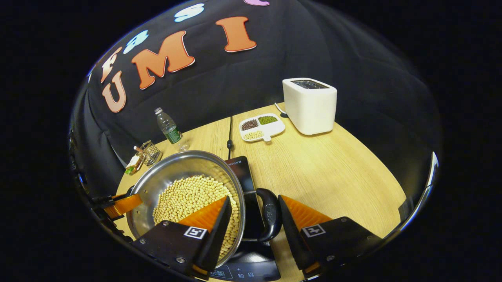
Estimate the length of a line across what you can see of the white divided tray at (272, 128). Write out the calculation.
True span: about 15.1 cm
Opposite edges: (240, 133), (283, 124)
Span in pixels = sqrt((283 - 240)^2 + (133 - 124)^2) = 44 px
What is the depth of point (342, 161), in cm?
24.2
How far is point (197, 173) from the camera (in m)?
0.254
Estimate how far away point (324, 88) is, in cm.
24.4
